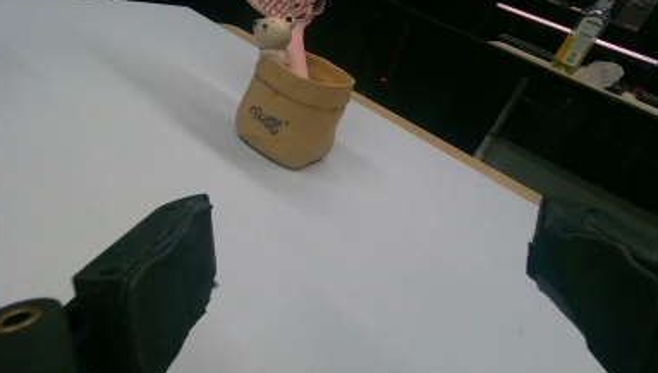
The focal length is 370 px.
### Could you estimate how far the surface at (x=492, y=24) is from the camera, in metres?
It's 1.476 m away.

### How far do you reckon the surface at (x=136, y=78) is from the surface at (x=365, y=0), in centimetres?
Straight line: 105.9 cm.

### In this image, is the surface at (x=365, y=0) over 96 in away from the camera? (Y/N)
N

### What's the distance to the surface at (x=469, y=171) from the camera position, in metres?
0.430 m from the camera.

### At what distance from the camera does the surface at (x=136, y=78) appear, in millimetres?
Somewhere near 357 mm.

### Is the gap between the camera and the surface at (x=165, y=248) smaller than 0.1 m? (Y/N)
Y

